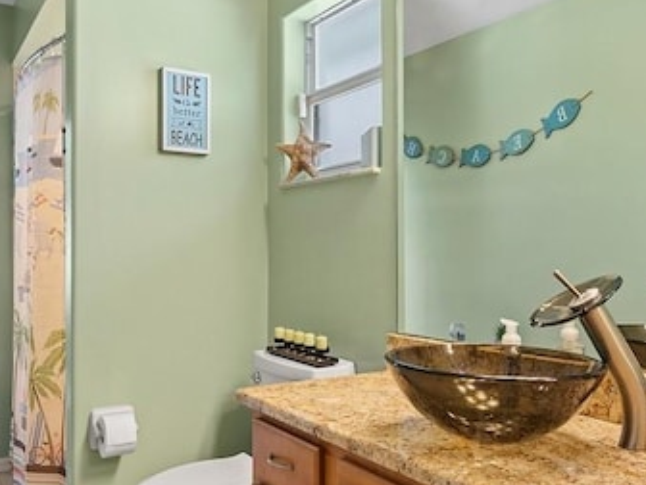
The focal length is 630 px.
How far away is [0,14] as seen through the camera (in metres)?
3.63

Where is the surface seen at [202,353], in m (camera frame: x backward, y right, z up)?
(-2.53, -0.49, -0.45)

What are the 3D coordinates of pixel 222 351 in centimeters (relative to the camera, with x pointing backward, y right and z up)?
(-258, -42, -45)

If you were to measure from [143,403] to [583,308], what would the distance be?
1.79 meters

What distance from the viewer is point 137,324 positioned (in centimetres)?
238

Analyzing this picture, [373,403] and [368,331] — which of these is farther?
[368,331]

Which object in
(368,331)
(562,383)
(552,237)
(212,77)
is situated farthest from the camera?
(212,77)

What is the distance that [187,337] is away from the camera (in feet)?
8.18

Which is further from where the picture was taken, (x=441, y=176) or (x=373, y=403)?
(x=441, y=176)

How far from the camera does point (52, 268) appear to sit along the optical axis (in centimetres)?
257

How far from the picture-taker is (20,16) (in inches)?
137

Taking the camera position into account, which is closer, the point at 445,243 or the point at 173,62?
the point at 445,243

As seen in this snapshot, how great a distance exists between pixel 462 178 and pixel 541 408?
0.84 metres

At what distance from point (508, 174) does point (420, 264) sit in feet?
1.45

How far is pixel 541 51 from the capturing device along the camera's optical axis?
150cm

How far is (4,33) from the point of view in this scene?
3.64m

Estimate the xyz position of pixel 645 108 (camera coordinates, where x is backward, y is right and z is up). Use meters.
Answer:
(-1.29, 0.64, 0.27)

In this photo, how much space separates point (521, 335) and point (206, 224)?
142 centimetres

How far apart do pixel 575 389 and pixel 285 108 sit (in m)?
1.84

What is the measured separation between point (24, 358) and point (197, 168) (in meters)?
1.17

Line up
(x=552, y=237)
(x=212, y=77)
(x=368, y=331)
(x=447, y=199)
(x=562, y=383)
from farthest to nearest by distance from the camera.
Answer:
(x=212, y=77) > (x=368, y=331) > (x=447, y=199) > (x=552, y=237) > (x=562, y=383)

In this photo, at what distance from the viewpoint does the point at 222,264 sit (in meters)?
2.59

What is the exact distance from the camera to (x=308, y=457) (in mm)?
1376
